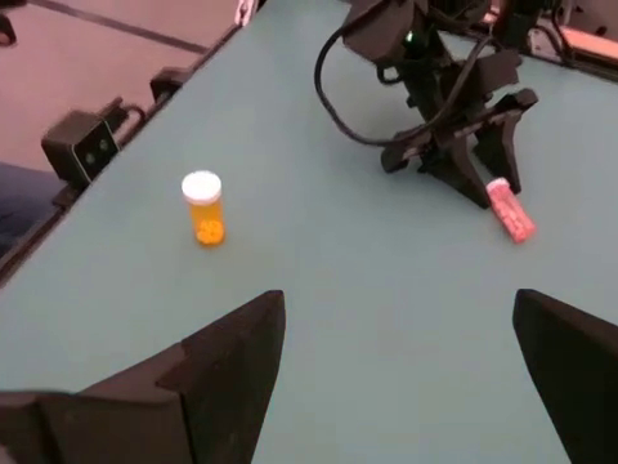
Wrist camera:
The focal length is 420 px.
the pink bottle @ 506,206 forward separation from fingertips along the approach axis ... 29.2 cm
left/right shift for the orange medicine bottle @ 200,182 ... Left: 12.4 cm
